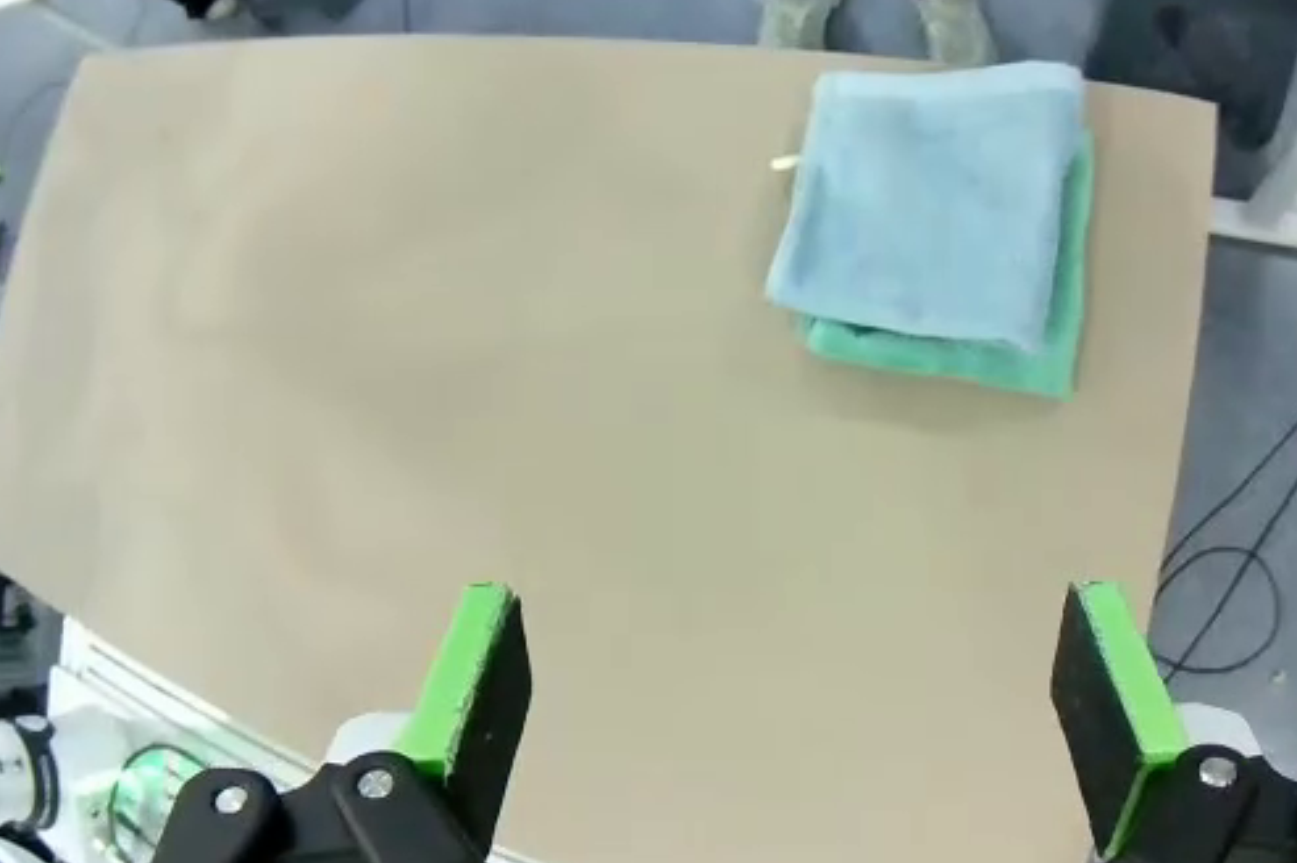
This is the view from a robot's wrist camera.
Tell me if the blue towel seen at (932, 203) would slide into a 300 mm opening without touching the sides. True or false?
true
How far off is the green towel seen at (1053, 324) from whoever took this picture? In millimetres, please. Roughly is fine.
559 mm
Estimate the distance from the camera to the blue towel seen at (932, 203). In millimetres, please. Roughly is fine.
583 mm
